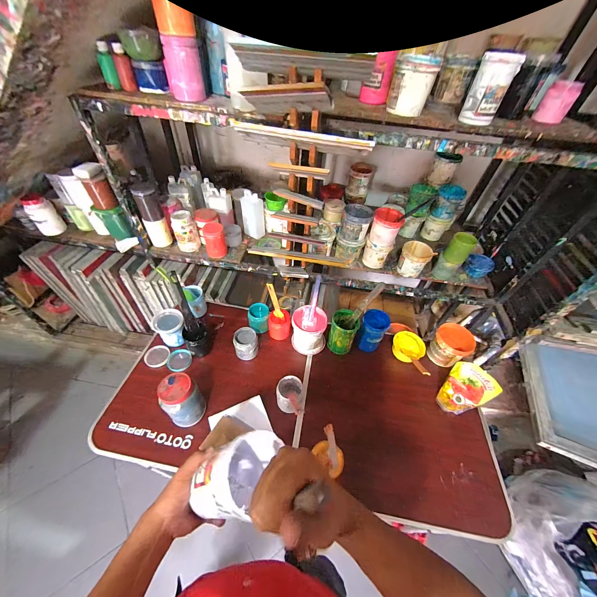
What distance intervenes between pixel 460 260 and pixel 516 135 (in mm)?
456

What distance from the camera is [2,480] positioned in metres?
1.17

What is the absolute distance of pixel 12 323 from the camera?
5.253ft

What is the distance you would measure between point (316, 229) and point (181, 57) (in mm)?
671

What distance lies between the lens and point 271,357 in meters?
0.98

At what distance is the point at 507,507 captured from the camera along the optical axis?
67.3cm

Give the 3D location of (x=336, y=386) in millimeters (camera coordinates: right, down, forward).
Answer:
(134, 314, 900)

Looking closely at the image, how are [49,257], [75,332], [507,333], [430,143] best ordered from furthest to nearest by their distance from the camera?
[75,332] > [49,257] > [507,333] > [430,143]

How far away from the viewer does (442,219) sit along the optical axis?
123.7 cm

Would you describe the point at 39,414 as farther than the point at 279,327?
Yes

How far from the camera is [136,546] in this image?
33.2 cm

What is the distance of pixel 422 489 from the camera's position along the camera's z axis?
0.72m

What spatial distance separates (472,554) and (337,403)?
986 mm

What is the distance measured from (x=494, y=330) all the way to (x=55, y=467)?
249.5 centimetres

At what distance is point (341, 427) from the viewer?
81.8 cm

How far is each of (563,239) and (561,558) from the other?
1.08 meters

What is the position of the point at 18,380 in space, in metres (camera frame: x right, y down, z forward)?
(-1.599, 0.469, 1.441)

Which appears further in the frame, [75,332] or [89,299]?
[75,332]

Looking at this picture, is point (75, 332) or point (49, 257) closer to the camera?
point (49, 257)

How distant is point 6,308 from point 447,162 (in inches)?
105.10

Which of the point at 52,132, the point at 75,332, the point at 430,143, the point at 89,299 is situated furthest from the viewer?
the point at 75,332

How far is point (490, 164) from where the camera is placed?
1270 millimetres

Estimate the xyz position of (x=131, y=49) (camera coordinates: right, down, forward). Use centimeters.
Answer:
(-45.7, -68.0, 68.9)
